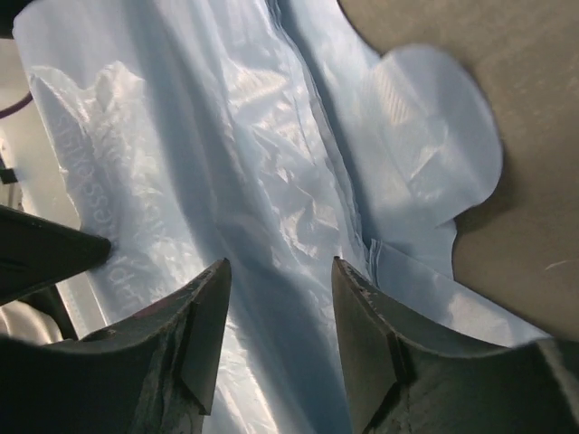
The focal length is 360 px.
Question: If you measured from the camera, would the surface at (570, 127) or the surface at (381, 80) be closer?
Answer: The surface at (570, 127)

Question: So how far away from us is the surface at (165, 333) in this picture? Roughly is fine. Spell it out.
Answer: Eight centimetres

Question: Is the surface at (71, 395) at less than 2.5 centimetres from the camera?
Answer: No

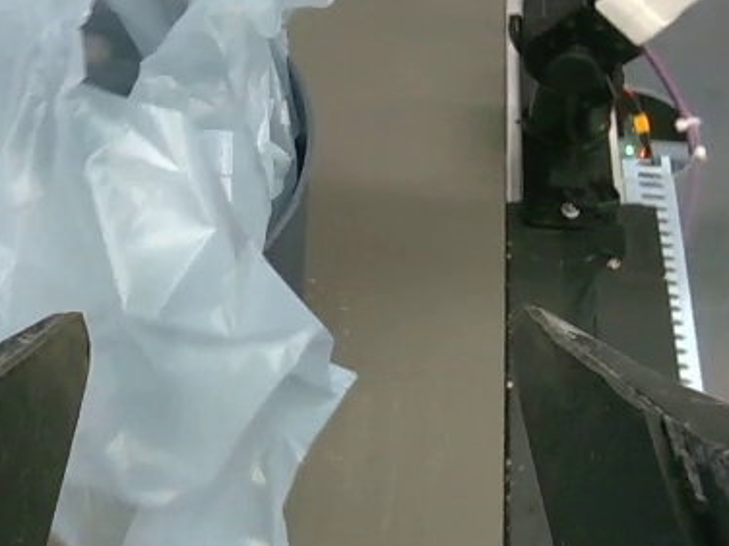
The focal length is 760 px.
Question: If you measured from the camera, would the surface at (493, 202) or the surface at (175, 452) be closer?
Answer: The surface at (175, 452)

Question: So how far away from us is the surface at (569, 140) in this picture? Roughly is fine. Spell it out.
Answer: Sixty centimetres

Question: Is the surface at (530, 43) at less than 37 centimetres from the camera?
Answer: No

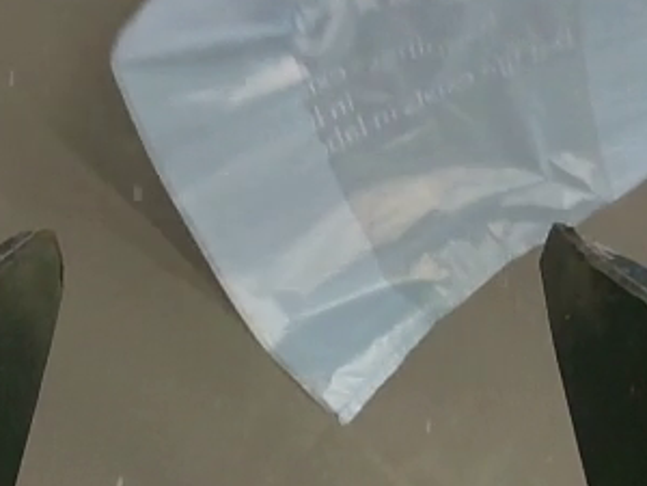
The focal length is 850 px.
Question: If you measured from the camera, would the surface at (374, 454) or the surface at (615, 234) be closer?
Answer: The surface at (374, 454)

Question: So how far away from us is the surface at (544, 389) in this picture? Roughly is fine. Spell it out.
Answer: Fifty-one centimetres

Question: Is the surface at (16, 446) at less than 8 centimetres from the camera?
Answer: No

